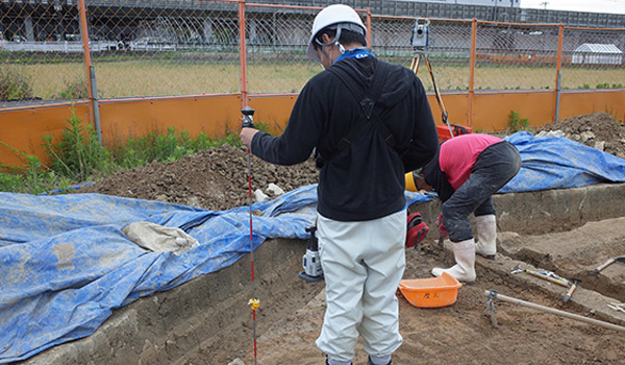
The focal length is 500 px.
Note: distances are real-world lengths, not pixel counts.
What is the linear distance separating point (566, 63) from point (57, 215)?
10249 mm

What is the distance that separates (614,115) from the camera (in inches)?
449

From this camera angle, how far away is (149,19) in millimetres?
6898

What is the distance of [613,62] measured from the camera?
1219 centimetres

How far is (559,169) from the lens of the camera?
674 cm

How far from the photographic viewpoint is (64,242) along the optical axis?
3365 mm

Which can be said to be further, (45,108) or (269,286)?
(45,108)

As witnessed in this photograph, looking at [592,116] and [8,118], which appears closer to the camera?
[8,118]

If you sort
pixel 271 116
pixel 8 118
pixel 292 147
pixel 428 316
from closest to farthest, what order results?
pixel 292 147 < pixel 428 316 < pixel 8 118 < pixel 271 116

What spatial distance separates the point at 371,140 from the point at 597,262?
4052 millimetres

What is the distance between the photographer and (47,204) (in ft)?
13.1

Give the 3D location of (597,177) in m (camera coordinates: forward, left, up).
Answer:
(6.98, -3.95, 0.07)

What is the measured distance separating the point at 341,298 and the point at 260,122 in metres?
5.39

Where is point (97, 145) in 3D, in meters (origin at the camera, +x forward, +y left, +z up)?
(6.16, 2.63, 0.45)

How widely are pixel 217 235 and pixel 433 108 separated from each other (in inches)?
242

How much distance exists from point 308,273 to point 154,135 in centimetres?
470

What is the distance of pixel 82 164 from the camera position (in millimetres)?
6047

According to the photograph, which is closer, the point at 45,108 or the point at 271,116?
the point at 45,108

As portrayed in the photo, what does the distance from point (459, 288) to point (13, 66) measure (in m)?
5.96

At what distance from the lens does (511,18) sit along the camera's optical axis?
27.2 meters

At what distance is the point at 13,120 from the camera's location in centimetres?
576

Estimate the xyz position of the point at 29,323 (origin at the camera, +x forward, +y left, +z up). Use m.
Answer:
(2.91, 1.64, -0.82)

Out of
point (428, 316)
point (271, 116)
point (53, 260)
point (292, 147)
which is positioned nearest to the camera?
point (292, 147)
